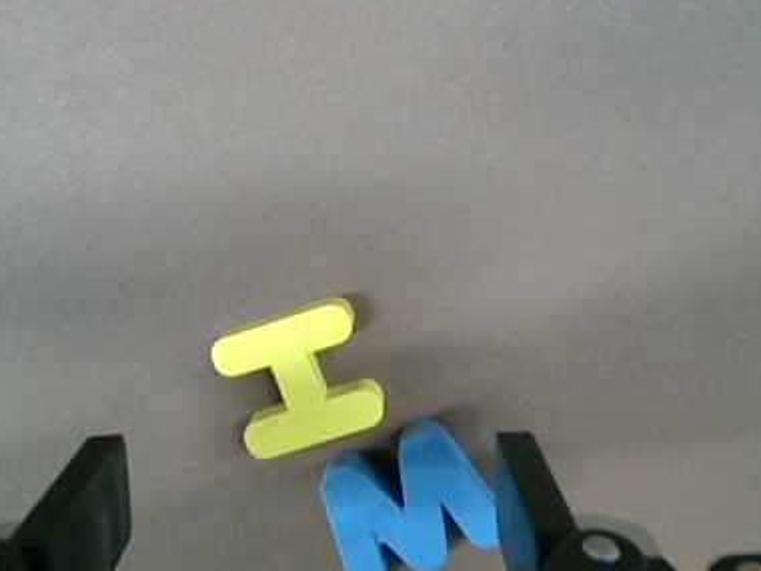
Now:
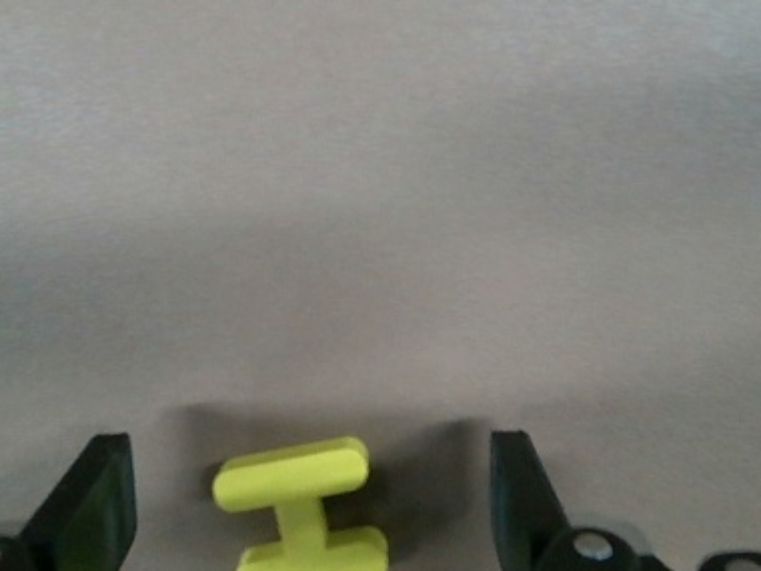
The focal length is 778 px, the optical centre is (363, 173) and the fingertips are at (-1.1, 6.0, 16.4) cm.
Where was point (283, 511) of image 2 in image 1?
[279, 369]
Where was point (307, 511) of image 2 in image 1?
[303, 367]
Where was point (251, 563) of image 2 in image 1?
[257, 422]
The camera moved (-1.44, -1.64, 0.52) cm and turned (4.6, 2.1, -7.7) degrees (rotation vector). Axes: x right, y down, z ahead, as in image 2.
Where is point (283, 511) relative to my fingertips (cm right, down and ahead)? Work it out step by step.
In image 1: (279, 369)
Lens distortion: small
With the camera's turn undone = (279, 369) rotated by (-4.6, -2.1, 7.7) degrees = (217, 423)
Disparity in y = 423 − 511 = -88 px
Pixels from centre = 423 − 173 = 250 px
Depth = (focal length × move down − pixels from centre × move ahead) / disparity = (778 × (-1.64) − 250 × 0.52) / (-88) = (-1275.92 − 130) / (-88) = -1405.92 / (-88) = 16.0 cm
Right of the camera = (x − centre x) × depth / focal length = (283 − 363) × 16.0 / 778 = -1.6 cm
Down from the camera = (y − centre y) × depth / focal length = (511 − 173) × 16.0 / 778 = 7.0 cm
Offset = (right, down, depth) − fingertips = (-1.6, 7.0, 16.0) − (-1.1, 6.0, 16.4) = (-0.5, 1.0, -0.4) cm
Would closing now pinch that exact spot? yes
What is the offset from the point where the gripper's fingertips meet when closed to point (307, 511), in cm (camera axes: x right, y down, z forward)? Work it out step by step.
In image 1: (303, 367)
Lens distortion: small
With the camera's turn undone = (303, 367) rotated by (-4.6, -2.1, 7.7) degrees = (242, 424)
Disparity in y = 424 − 511 = -87 px
Pixels from centre = 424 − 173 = 251 px
Depth = (focal length × move down − pixels from centre × move ahead) / disparity = (778 × (-1.64) − 251 × 0.52) / (-87) = (-1275.92 − 130.52) / (-87) = -1406.44 / (-87) = 16.2 cm
Right of the camera = (x − centre x) × depth / focal length = (307 − 363) × 16.2 / 778 = -1.2 cm
Down from the camera = (y − centre y) × depth / focal length = (511 − 173) × 16.2 / 778 = 7.0 cm
Offset = (right, down, depth) − fingertips = (-1.2, 7.0, 16.2) − (-1.1, 6.0, 16.4) = (-0.1, 1.0, -0.2) cm
Would closing now pinch that exact spot? maybe
